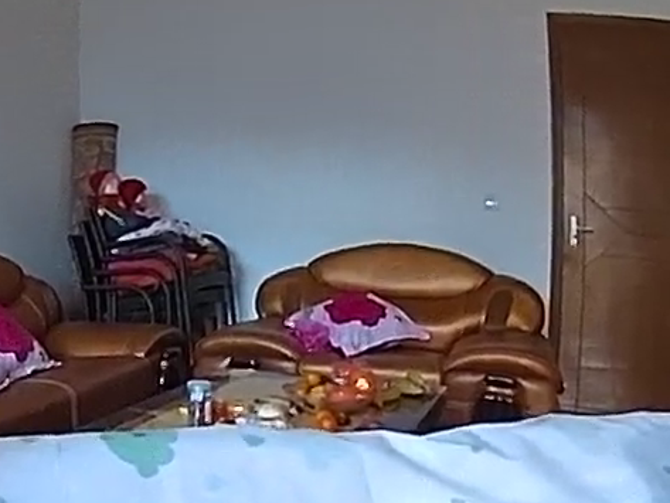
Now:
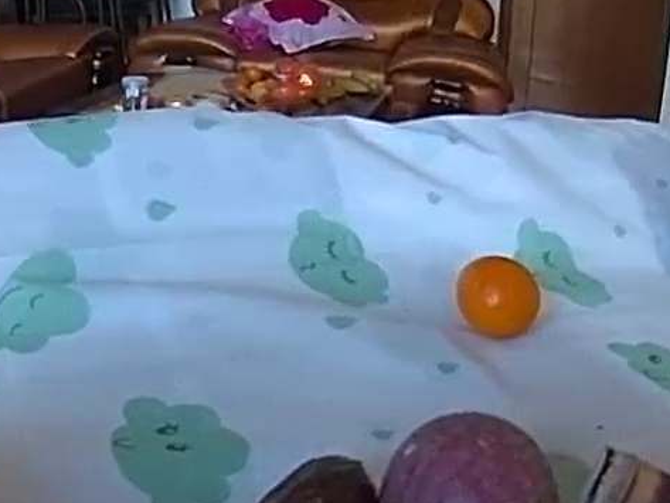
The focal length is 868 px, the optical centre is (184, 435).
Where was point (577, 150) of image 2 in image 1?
[589, 448]
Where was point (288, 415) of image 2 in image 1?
out of view
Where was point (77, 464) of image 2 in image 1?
out of view
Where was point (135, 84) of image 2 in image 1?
[199, 388]
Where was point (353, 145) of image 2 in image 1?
[387, 457]
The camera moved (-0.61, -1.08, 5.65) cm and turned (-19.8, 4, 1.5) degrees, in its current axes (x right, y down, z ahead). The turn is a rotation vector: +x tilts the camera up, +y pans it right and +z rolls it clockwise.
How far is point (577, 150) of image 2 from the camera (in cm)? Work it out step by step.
Match in image 1: (589, 448)
Lens distortion: too large to triangulate
Depth by eye ≈ 44.8 cm
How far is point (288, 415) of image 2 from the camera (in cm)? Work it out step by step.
Match in image 1: out of view, so can't triangulate
Depth by eye ≈ 30.4 cm
